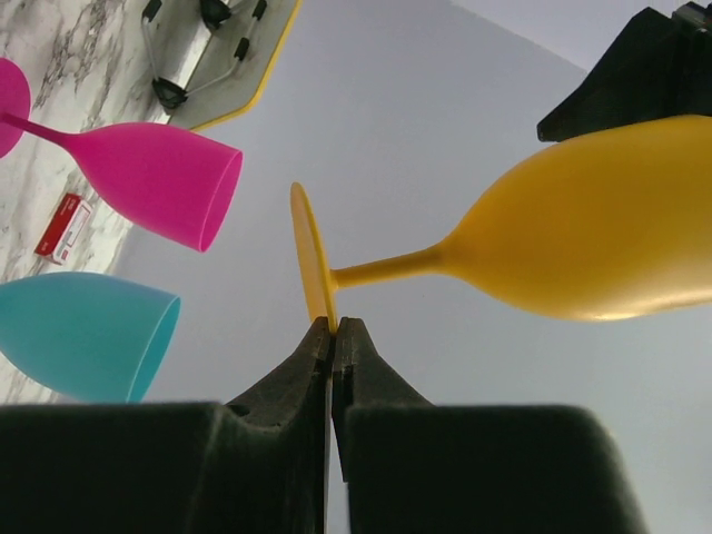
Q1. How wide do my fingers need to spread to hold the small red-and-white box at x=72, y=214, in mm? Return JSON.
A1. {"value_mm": 27}

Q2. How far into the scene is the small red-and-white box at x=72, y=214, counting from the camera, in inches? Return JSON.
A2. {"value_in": 17.3}

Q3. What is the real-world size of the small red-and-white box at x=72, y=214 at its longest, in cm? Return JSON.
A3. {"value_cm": 6.9}

